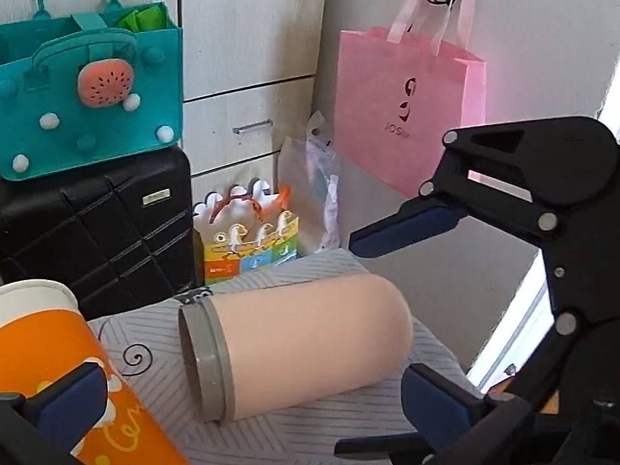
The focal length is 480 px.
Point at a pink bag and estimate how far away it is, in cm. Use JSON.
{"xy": [412, 87], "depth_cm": 72.1}
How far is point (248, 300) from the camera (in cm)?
22.6
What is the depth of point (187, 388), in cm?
25.2
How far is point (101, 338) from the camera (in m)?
0.270
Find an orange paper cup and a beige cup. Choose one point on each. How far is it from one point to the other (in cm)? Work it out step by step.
Orange paper cup: pixel (17, 339), depth: about 17.7 cm
Beige cup: pixel (263, 350), depth: about 21.1 cm
Gap across the image: about 10.1 cm
Depth gap = 21.1 - 17.7 = 3.4 cm
Total distance = sqrt(gap across the image^2 + depth gap^2) = sqrt(10.1^2 + 3.4^2) = 10.7 cm
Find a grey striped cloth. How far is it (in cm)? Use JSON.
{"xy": [274, 455], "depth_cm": 22.7}
